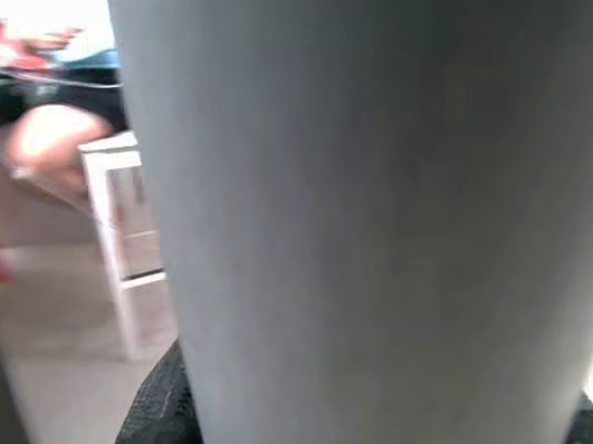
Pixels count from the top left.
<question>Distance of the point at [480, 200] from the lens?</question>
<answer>45 millimeters</answer>
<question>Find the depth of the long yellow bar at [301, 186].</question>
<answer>Not found</answer>
